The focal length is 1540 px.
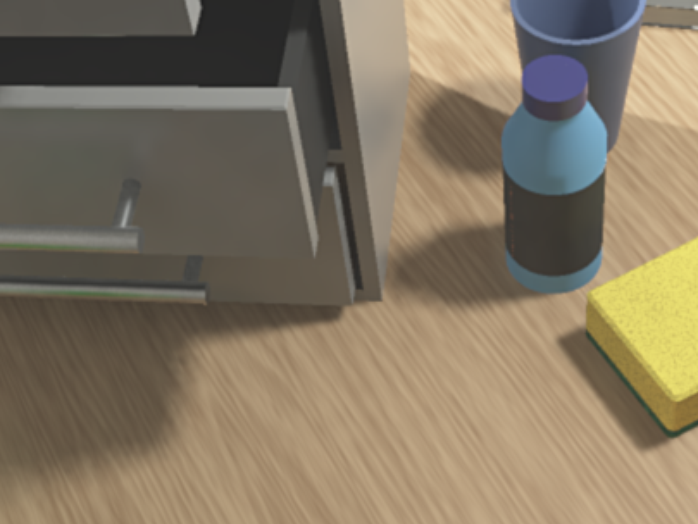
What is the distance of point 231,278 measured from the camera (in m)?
0.790

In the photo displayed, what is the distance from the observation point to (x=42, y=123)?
2.055 ft

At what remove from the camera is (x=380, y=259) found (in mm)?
796

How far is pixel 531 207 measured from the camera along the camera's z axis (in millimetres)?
753

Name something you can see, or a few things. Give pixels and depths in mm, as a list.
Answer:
- bottle (554,180): 733 mm
- cup (583,12): 834 mm

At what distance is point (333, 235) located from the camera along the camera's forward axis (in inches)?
29.60
